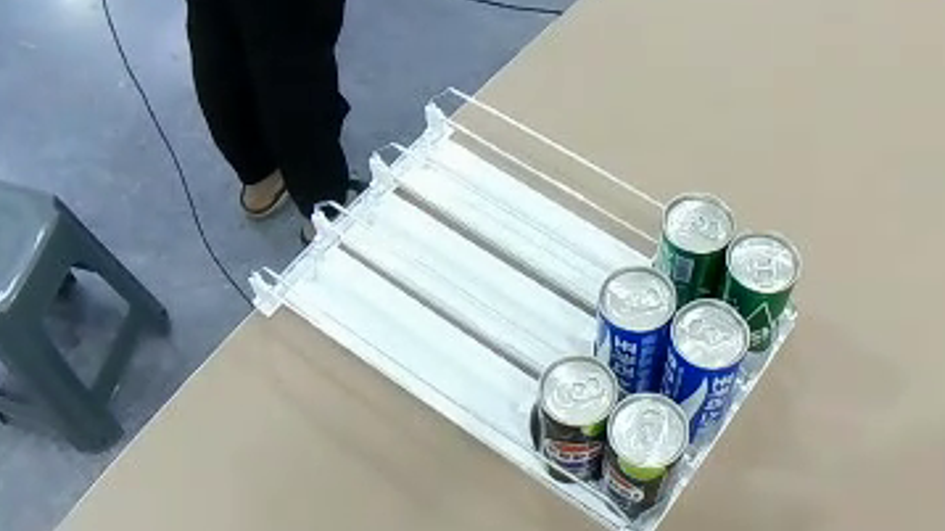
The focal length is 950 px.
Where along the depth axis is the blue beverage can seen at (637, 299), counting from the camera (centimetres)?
62.3 cm.

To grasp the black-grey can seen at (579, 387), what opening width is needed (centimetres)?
4.4 cm.

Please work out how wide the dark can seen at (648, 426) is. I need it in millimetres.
43 mm.

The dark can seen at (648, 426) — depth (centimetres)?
59.8 cm.

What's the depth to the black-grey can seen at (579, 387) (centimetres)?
60.9 cm.

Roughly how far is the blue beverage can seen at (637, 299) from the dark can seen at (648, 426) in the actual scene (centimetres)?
8.5 cm.

